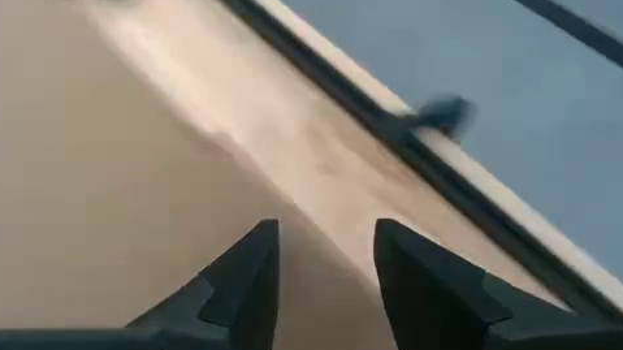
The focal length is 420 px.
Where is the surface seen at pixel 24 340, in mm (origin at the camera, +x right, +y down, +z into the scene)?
(-23, 13, 33)

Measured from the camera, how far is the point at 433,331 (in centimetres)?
7.4

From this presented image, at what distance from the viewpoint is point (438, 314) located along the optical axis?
2.86 inches

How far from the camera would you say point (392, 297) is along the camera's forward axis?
93mm

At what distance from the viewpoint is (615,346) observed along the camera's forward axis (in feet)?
0.128

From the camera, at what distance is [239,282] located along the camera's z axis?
0.225 feet

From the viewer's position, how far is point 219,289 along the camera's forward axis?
0.217 feet

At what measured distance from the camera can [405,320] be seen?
86 millimetres

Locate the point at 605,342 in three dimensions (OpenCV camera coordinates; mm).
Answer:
(28, 16, 41)

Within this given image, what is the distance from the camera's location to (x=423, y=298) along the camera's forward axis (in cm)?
7.8

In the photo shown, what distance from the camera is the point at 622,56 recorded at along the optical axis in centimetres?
99.1
